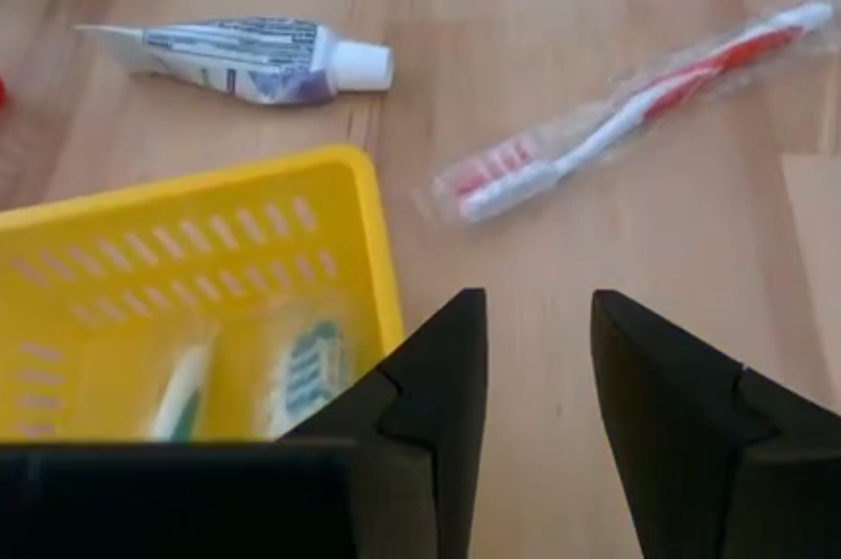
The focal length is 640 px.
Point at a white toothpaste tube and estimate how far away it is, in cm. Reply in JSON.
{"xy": [268, 59], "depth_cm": 21.5}
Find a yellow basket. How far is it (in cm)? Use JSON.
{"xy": [42, 301], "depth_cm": 16.5}
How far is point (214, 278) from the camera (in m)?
0.173
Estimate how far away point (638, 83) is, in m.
0.228
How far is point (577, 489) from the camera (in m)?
0.170
